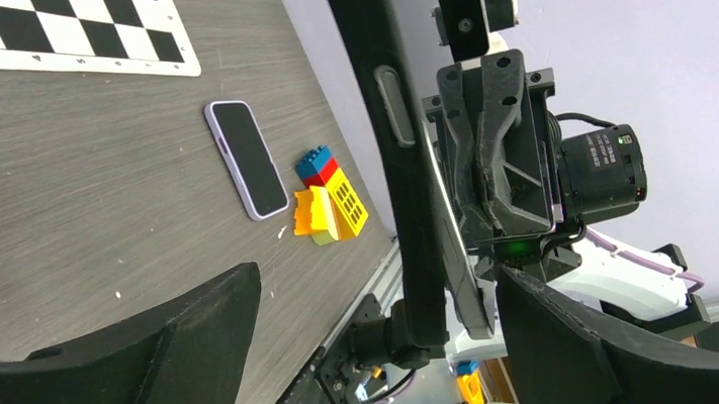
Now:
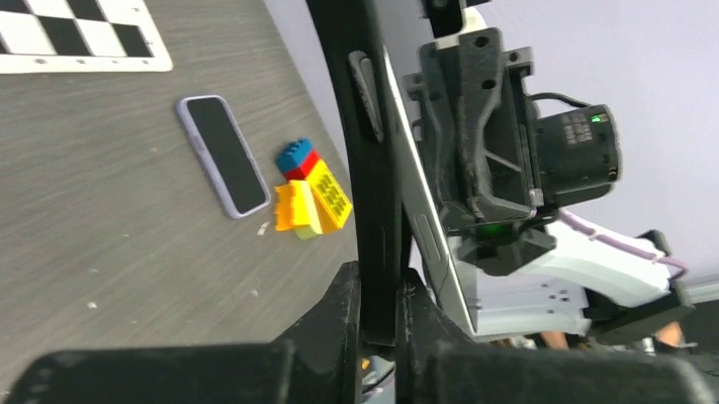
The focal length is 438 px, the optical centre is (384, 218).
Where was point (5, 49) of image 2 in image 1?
[50, 49]
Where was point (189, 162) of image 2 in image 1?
[214, 163]
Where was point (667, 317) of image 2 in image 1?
[684, 331]
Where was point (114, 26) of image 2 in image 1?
[149, 32]
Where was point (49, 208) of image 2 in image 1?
[81, 198]
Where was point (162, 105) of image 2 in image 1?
[190, 108]
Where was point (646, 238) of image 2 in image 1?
[663, 252]
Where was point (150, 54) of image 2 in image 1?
[181, 59]
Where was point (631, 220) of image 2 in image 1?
[646, 235]
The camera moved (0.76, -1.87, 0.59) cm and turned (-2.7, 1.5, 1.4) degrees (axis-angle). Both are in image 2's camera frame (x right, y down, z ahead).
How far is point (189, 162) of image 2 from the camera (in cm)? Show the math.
Match in image 1: (214, 163)
Lens distortion: small
Without the rotation = (214, 163) rotated by (2.7, -1.5, -1.4) degrees = (198, 146)
Shift in y = 146 - 162 = -16 px
Pixels from centre = 146 - 218 = -72 px
Depth = (focal length · move down - pixels from centre · move ahead) / shift = (438 · (-1.87) - (-72) · 0.59) / (-16) = (-819.06 - (-42.48)) / (-16) = -776.58 / (-16) = 48.5 cm
